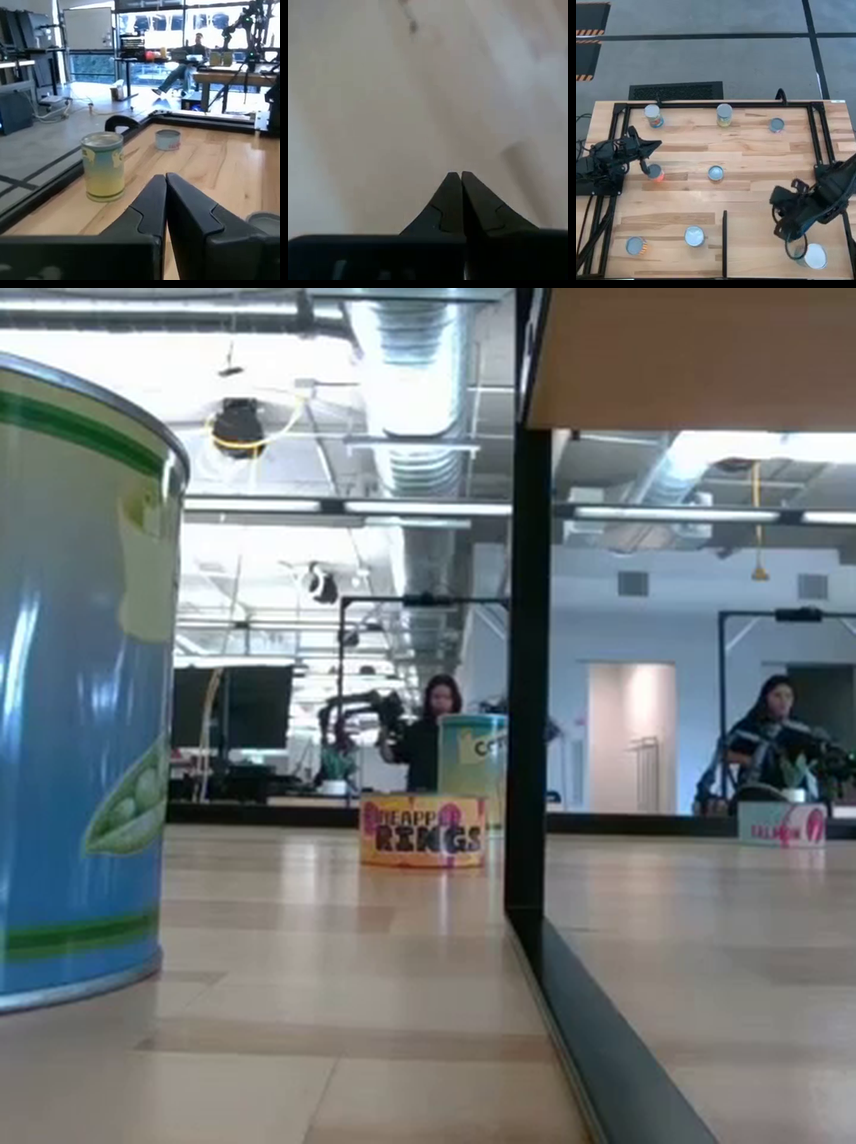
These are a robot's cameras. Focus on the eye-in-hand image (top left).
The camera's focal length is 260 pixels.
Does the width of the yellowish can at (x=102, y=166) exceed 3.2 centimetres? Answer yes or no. Yes.
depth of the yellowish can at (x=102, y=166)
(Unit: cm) About 40.0 centimetres.
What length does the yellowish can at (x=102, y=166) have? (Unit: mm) About 114 millimetres.
